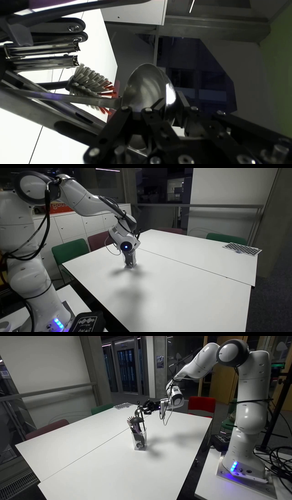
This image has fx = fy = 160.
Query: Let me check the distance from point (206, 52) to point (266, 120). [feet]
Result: about 5.1 feet
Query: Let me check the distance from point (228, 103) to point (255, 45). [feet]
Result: about 3.8 feet
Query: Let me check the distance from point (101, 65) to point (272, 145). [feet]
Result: about 3.1 feet
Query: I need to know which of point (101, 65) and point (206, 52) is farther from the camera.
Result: point (206, 52)
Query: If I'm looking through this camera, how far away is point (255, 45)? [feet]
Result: about 9.2 feet
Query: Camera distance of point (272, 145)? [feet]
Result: about 0.3 feet
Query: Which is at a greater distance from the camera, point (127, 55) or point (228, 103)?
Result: point (228, 103)
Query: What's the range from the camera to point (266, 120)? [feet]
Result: about 8.0 feet
